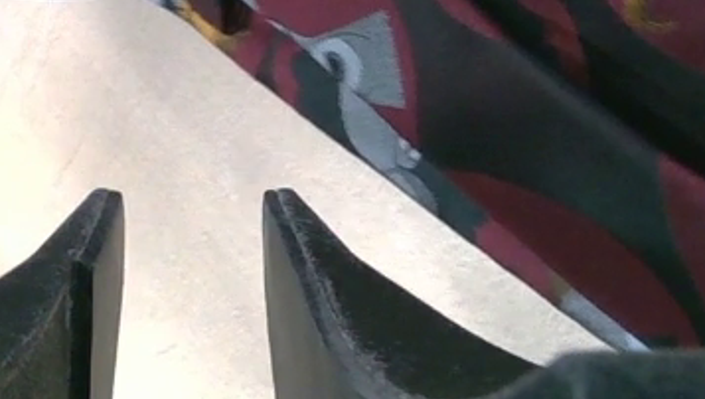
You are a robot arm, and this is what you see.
- What depth would a depth sensor at the camera report for the spot at (224, 190)? Roughly is fine.
- 9 inches
- Give me the depth of the spot at (514, 141). Roughly is fine.
- 6 inches
- Of the spot at (449, 230) and the spot at (370, 394), which has the smaller depth?
- the spot at (370, 394)
- I'd like to know which is nearer the camera: the spot at (81, 6) or the spot at (372, 170).
- the spot at (372, 170)
